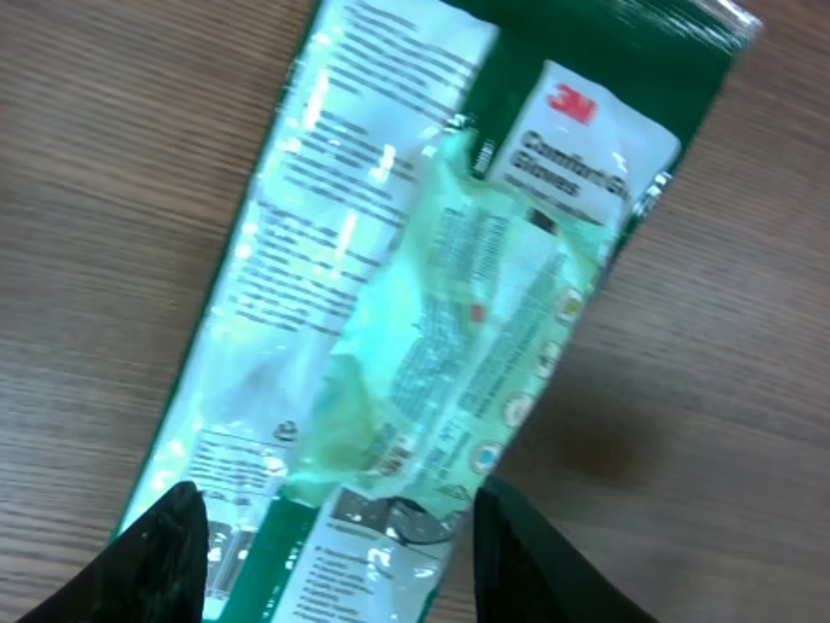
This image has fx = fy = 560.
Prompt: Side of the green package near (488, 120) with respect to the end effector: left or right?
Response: right

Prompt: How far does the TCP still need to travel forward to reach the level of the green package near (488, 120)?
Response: approx. 12.0 centimeters

